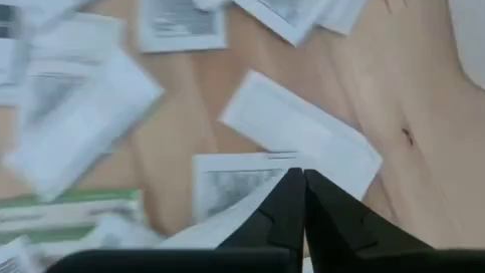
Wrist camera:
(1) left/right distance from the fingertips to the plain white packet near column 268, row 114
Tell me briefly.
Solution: Should be 1.7 cm to the left.
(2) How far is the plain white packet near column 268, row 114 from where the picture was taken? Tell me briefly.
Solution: Depth: 18.0 cm.
